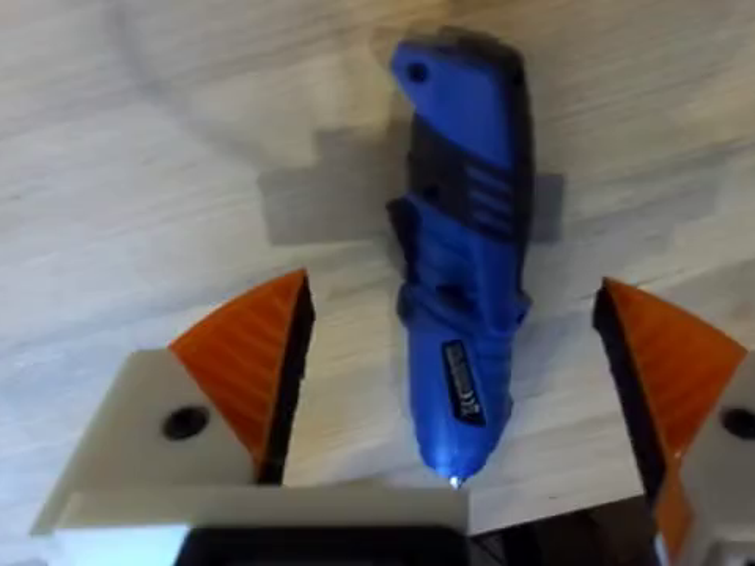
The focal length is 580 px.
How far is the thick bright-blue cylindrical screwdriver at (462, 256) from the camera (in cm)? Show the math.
Actual span: about 4.7 cm
Edges: (403, 255), (524, 258)
Span in pixels = sqrt((524 - 403)^2 + (258 - 255)^2) = 121 px
Distance = focal length * actual span / span in pixels = 580 * 4.7 / 121 = 22.5 cm
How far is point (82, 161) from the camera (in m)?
0.217
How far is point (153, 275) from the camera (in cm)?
24.8
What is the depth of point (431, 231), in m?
0.212
